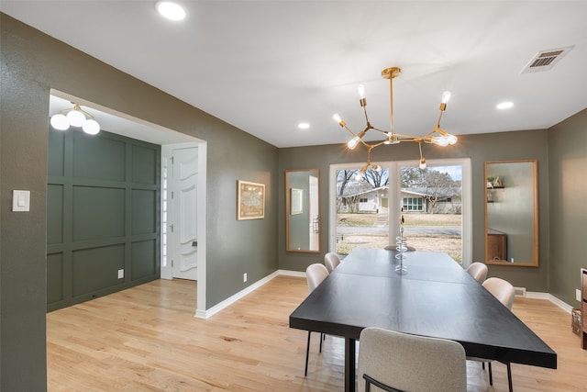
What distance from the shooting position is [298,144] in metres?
4.94

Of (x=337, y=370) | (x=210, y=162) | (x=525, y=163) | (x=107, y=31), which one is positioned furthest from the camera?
(x=525, y=163)

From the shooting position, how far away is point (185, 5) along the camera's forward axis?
1442 mm

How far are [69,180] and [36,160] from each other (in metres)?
2.37

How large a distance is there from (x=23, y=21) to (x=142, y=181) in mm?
3293

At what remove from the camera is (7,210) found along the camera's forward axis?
153 centimetres

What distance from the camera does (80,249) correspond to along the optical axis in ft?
12.0

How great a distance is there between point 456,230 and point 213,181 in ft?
12.8

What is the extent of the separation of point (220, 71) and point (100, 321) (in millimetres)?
3126

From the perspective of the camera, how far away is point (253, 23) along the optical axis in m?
1.59

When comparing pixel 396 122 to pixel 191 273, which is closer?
pixel 396 122

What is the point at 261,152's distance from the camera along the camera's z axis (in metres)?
4.59

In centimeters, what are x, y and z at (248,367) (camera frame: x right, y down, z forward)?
(-38, 144, 222)

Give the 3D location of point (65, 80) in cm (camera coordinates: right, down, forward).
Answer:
(-156, -79, 181)

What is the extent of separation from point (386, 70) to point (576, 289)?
11.8ft

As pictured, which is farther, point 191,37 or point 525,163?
point 525,163

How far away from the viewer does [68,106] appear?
3156 mm

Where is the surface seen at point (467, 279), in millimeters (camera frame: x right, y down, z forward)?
(1445, 694, 2188)

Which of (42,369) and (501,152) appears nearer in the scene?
(42,369)

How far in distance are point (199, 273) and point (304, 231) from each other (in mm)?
2366

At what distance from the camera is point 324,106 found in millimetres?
2965

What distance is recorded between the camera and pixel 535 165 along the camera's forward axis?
12.7 feet

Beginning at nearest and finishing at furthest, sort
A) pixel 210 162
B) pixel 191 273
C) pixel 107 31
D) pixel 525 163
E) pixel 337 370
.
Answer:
pixel 107 31
pixel 337 370
pixel 210 162
pixel 525 163
pixel 191 273
